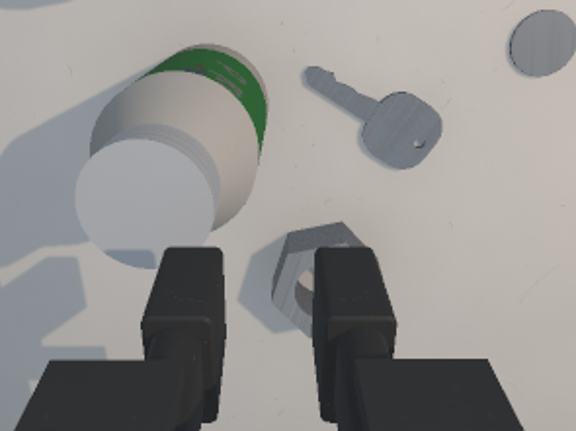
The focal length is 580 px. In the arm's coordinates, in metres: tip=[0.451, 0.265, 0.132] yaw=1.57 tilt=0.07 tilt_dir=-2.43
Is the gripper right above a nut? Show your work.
Nut: at (301, 260)
Where the gripper would land: (282, 132)
Gap right in the picture ≈ 0.008 m
Gap up in the picture ≈ -0.044 m
Picture right, in the arm's axes = (cos(yaw), sin(yaw)) = (cos(1.57), sin(1.57)) = (0.001, 1.000)
Picture up, in the arm's axes = (-sin(yaw), cos(yaw)) = (-1.000, 0.001)
Move = gap right · picture right + gap up · picture up = 0.008 · (0.001, 1.000) + (-0.044) · (-1.000, 0.001) = (0.044, 0.008) m
Target = tip + move = (0.451, 0.265) + (0.044, 0.008) = (0.495, 0.273) m
Length of the move = √(0.044² + 0.008²) = 0.045 m
Lined up (within 0.02 m)? 0.045 ≥ 0.02, so no
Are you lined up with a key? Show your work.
Key: at (385, 119)
Where the gripper would land: (282, 132)
Gap right in the picture ≈ 0.038 m
Gap up in the picture ≈ 0.006 m
Picture right, in the arm's axes = (cos(yaw), sin(yaw)) = (cos(1.57), sin(1.57)) = (0.001, 1.000)
Picture up, in the arm's axes = (-sin(yaw), cos(yaw)) = (-1.000, 0.001)
Move = gap right · picture right + gap up · picture up = 0.038 · (0.001, 1.000) + 0.006 · (-1.000, 0.001) = (-0.006, 0.038) m
Target = tip + move = (0.451, 0.265) + (-0.006, 0.038) = (0.445, 0.303) m
Length of the move = √((-0.006)² + 0.038²) = 0.038 m
Lined up (within 0.02 m)? 0.038 ≥ 0.02, so no
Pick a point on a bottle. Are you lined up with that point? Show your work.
Bottle: at (172, 155)
Where the gripper would land: (282, 132)
Gap right in the picture ≈ -0.021 m
Gap up in the picture ≈ 0.023 m, ignoring height (the point only appears below the landing spot because of the viewpoint)
Picture right, in the arm's axes = (cos(yaw), sin(yaw)) = (cos(1.57), sin(1.57)) = (0.001, 1.000)
Picture up, in the arm's axes = (-sin(yaw), cos(yaw)) = (-1.000, 0.001)
Move = gap right · picture right + gap up · picture up = -0.021 · (0.001, 1.000) + 0.023 · (-1.000, 0.001) = (-0.023, -0.021) m
Target = tip + move = (0.451, 0.265) + (-0.023, -0.021) = (0.428, 0.244) m
Length of the move = √((-0.023)² + (-0.021)²) = 0.031 m
Lined up (within 0.02 m)? 0.031 ≥ 0.02, so no
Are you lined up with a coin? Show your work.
Coin: at (543, 43)
Where the gripper would land: (282, 132)
Gap right in the picture ≈ 0.091 m
Gap up in the picture ≈ 0.034 m
Picture right, in the arm's axes = (cos(yaw), sin(yaw)) = (cos(1.57), sin(1.57)) = (0.001, 1.000)
Picture up, in the arm's axes = (-sin(yaw), cos(yaw)) = (-1.000, 0.001)
Move = gap right · picture right + gap up · picture up = 0.091 · (0.001, 1.000) + 0.034 · (-1.000, 0.001) = (-0.034, 0.091) m
Target = tip + move = (0.451, 0.265) + (-0.034, 0.091) = (0.417, 0.356) m
Length of the move = √((-0.034)² + 0.091²) = 0.097 m
Lined up (within 0.02 m)? 0.097 ≥ 0.02, so no
